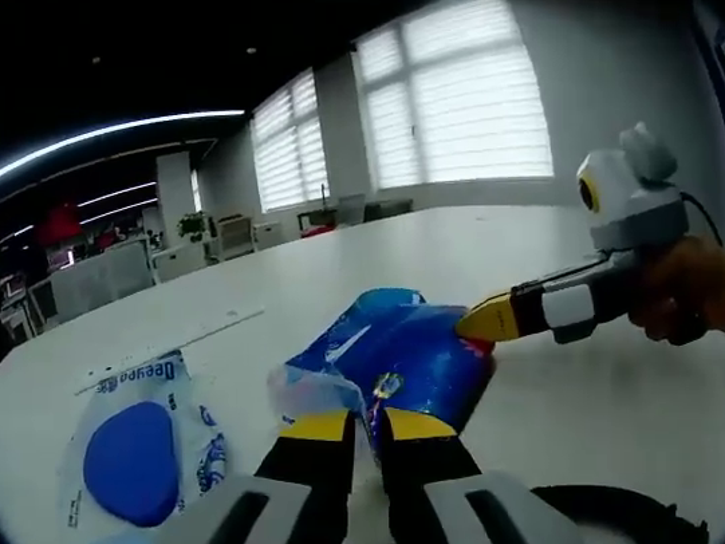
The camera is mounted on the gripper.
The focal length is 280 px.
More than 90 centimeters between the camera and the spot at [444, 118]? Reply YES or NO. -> YES
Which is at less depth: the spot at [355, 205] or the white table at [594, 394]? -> The white table at [594, 394]
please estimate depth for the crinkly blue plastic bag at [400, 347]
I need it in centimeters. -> Approximately 16.2 centimeters
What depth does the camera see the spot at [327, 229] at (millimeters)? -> Approximately 2445 millimeters
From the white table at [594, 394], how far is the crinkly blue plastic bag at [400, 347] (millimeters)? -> Approximately 136 millimeters
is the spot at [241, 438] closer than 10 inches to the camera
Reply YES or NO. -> YES
